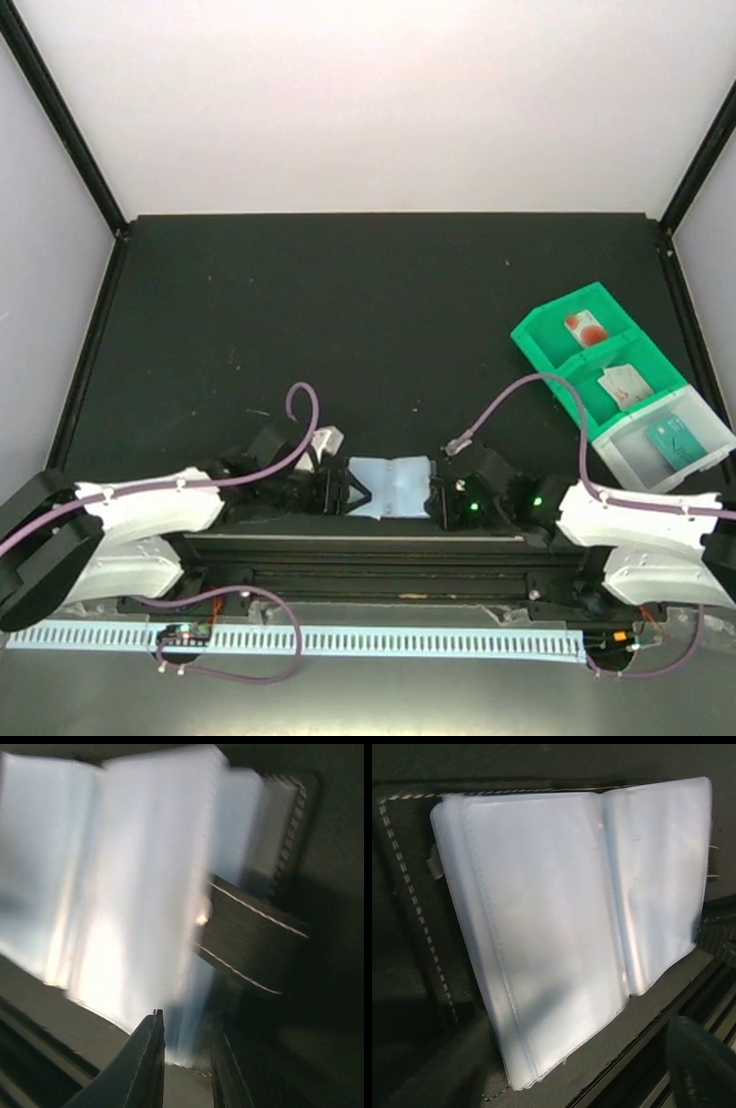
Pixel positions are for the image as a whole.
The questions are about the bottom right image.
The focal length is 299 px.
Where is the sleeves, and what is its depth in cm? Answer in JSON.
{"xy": [561, 918], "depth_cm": 10.8}
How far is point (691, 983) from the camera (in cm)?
22.5
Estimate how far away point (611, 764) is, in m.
0.133
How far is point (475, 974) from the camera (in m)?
0.097
